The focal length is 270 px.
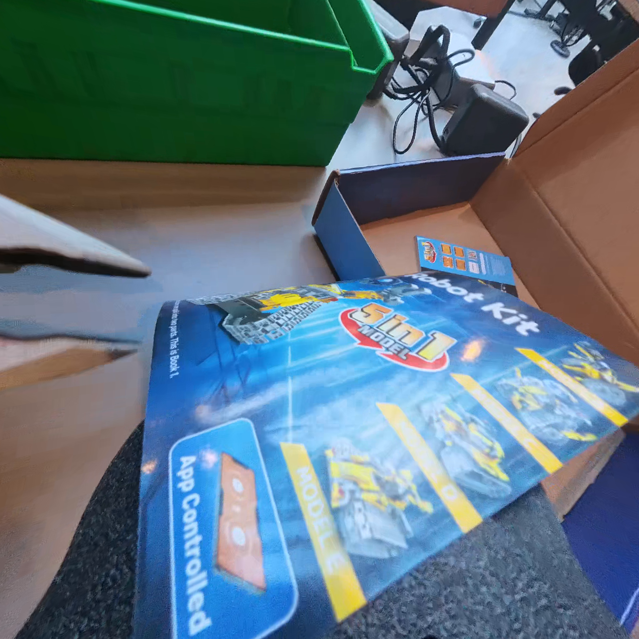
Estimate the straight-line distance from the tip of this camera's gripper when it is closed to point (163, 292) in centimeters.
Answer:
11.6

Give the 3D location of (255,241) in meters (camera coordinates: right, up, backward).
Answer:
(-0.054, 0.066, -0.226)

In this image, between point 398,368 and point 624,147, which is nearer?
point 398,368

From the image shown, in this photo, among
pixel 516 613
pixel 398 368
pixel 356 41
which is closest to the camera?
pixel 516 613

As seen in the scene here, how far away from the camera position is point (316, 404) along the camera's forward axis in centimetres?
6.4

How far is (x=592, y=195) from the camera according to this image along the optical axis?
260mm

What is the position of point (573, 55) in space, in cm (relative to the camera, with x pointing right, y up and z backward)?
(266.5, 276.6, -280.8)

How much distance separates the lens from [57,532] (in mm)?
135

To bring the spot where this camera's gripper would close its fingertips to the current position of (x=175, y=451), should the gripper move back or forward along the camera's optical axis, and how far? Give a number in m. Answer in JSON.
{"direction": "back", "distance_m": 0.097}

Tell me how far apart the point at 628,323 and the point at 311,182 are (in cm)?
33.4

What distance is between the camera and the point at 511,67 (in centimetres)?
229.0

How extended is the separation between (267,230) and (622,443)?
1.317ft

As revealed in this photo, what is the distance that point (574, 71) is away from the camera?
1.435 m

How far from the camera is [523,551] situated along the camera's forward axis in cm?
4.6

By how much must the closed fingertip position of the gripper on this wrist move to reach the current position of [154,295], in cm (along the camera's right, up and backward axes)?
(-11.5, 0.3, -3.5)

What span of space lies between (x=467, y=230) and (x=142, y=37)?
0.319m

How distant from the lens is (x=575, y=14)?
3.792 feet

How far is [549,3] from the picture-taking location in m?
2.966

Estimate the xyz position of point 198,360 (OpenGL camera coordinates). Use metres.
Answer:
(-0.034, -0.012, -0.075)

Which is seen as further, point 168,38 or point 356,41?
point 356,41

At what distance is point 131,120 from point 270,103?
96 mm

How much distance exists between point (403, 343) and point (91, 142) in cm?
25.7

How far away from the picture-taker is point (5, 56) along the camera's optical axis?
0.137m

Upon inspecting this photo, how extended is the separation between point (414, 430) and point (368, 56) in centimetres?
26.9

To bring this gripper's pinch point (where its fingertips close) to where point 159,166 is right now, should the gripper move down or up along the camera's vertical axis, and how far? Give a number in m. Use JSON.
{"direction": "up", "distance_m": 0.112}

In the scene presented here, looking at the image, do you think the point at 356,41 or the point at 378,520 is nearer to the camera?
the point at 378,520

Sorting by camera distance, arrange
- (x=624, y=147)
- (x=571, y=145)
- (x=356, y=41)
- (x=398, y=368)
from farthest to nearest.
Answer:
(x=571, y=145), (x=624, y=147), (x=356, y=41), (x=398, y=368)
